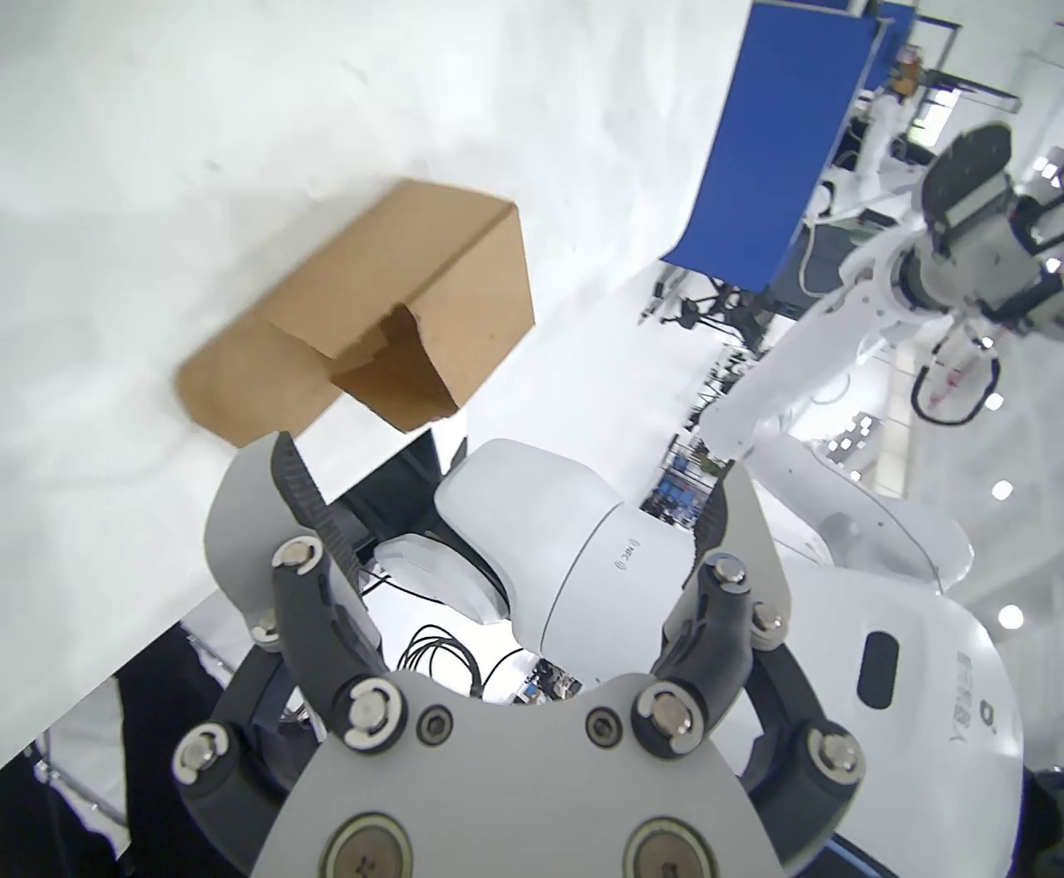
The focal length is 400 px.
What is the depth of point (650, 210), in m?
0.515
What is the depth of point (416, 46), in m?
0.189
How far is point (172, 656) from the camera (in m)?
0.601
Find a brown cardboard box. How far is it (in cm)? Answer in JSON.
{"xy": [408, 309], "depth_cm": 17.0}
